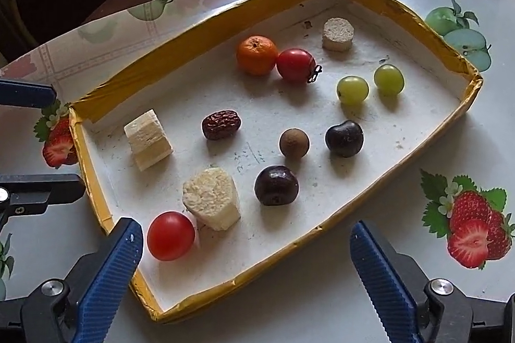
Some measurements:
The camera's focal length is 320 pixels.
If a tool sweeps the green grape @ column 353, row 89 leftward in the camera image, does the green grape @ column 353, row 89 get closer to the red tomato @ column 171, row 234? yes
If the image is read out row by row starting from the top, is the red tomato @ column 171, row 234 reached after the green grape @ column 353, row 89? yes
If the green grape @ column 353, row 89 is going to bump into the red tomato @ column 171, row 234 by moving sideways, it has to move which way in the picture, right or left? left
